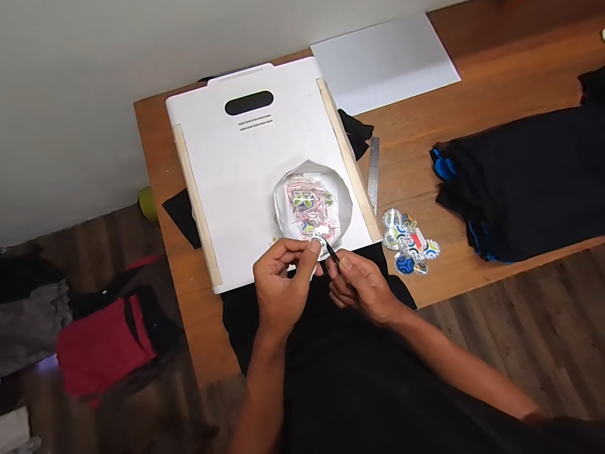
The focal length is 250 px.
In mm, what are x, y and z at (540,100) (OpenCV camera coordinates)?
(762, -405, 814)

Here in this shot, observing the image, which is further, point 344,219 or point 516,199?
point 516,199

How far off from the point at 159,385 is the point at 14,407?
0.790 m

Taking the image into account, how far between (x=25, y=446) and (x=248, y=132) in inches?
77.95

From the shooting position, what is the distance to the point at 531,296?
1.462 metres

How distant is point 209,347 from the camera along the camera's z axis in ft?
2.263

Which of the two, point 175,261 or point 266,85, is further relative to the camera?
point 175,261

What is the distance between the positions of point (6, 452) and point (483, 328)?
8.147 ft

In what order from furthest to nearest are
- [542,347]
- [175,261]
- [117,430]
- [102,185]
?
[102,185]
[542,347]
[117,430]
[175,261]

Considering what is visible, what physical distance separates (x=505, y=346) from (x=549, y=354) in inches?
9.98

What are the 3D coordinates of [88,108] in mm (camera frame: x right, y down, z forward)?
(-1300, -723, 1549)

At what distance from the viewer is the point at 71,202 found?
160.3 cm

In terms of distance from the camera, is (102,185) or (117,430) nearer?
(117,430)

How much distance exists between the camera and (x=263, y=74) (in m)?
0.644

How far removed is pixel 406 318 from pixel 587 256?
6.154 feet

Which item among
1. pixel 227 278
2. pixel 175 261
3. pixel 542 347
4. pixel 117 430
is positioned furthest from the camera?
pixel 542 347

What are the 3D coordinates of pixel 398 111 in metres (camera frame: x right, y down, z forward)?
(0.303, -0.364, 0.801)

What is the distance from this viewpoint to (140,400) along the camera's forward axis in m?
1.313

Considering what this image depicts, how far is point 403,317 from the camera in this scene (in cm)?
35.1

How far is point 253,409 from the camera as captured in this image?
0.314 meters

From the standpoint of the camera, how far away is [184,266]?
28.64 inches

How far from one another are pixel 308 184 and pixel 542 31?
99.4cm

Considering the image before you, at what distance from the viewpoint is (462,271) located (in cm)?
72.1
